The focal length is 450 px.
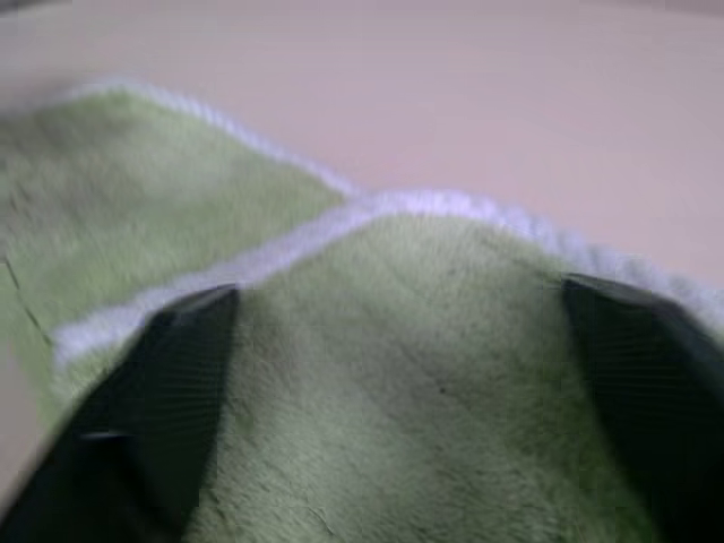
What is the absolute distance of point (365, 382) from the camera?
3.55 inches

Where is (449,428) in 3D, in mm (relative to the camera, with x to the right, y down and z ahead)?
(17, 29, 82)

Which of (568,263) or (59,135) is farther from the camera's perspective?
(59,135)

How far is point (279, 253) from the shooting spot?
132 mm

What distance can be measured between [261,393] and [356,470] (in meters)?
0.025

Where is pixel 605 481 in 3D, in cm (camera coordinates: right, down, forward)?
(4.1, 3.5, 7.3)

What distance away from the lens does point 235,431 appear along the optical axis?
84 millimetres

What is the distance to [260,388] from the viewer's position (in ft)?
0.298

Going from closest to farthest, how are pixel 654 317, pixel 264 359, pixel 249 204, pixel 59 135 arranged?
pixel 654 317
pixel 264 359
pixel 249 204
pixel 59 135

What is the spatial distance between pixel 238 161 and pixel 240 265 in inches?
2.68

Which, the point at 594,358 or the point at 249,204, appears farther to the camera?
the point at 249,204

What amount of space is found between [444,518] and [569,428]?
28mm

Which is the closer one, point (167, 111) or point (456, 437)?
point (456, 437)

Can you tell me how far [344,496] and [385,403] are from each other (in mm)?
18

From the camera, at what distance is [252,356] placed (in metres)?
0.096

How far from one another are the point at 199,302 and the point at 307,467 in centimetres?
3.6

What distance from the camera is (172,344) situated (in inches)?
2.68

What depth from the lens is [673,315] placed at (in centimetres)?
6.9

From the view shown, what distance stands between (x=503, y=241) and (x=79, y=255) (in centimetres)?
12.6

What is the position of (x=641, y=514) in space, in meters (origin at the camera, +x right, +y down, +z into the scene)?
(0.044, 0.038, 0.069)

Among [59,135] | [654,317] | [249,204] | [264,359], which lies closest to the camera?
[654,317]

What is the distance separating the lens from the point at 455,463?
0.254ft

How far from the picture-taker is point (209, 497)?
7.6 cm
